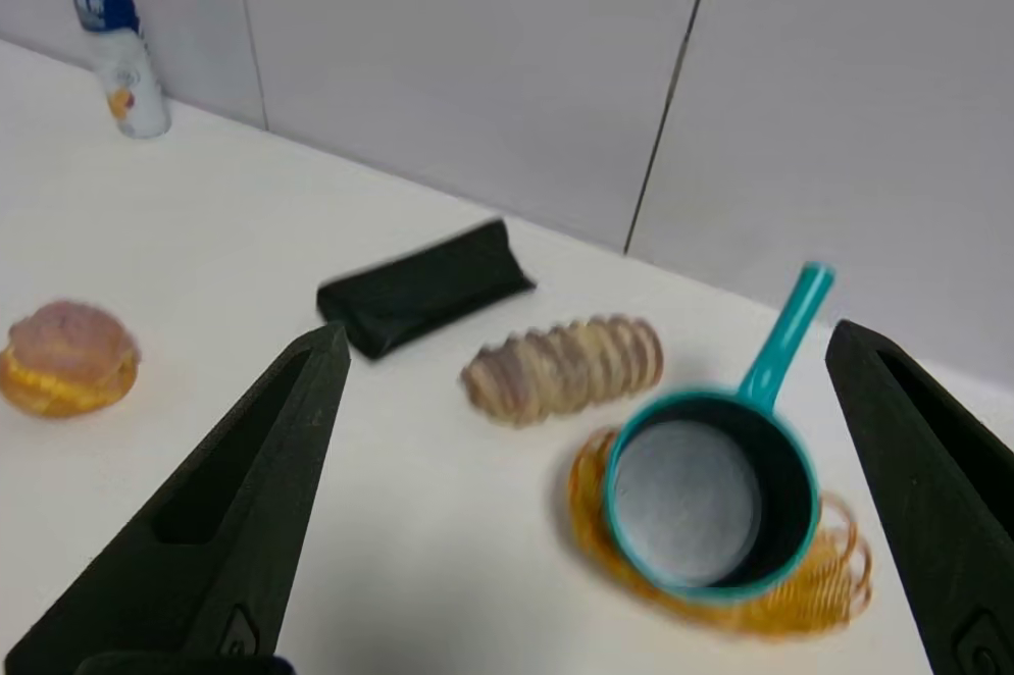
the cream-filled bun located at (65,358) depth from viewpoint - 41.5 centimetres.
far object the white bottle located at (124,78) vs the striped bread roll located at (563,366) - The white bottle.
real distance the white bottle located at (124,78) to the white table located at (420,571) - 55.2 centimetres.
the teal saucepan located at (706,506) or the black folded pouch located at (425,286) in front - The teal saucepan.
